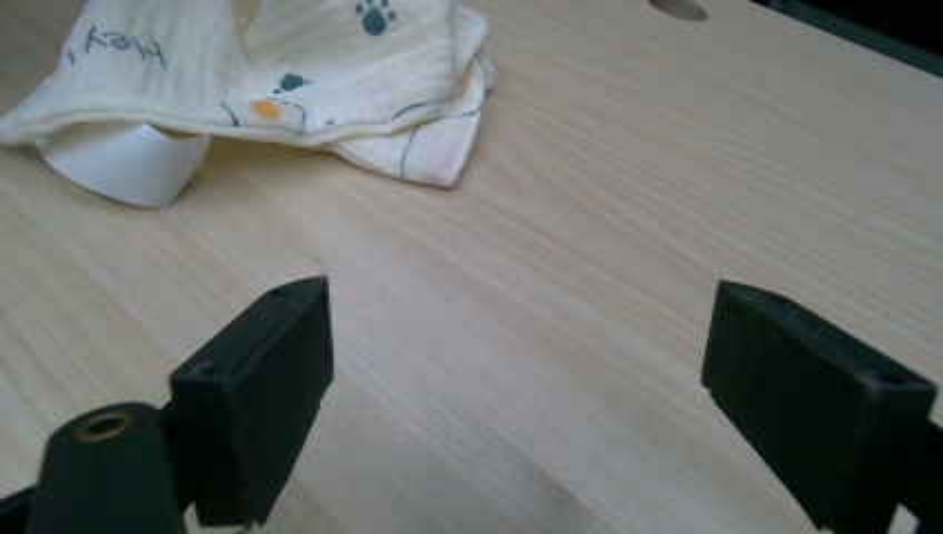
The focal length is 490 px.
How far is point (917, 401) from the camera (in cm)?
6.1
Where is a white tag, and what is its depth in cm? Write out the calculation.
Pixel: (121, 163)
Edges: (114, 199), (128, 122)
Span in the image = sqrt((128 - 114)**2 + (199 - 122)**2) = 78 px
Physical span ~ 2.6 cm
Depth = focal length * physical span / span in the image = 490 * 2.6 / 78 = 16.3 cm
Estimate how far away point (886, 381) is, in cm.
6.2
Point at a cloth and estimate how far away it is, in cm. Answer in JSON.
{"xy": [267, 67], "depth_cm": 19.7}
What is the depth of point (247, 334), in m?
0.072
